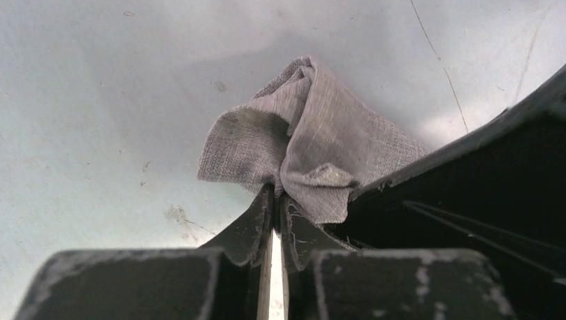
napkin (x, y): x=318, y=132
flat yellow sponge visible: no
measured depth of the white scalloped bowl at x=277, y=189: no white scalloped bowl in view
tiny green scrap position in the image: no tiny green scrap visible
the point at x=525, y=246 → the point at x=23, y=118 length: 20cm
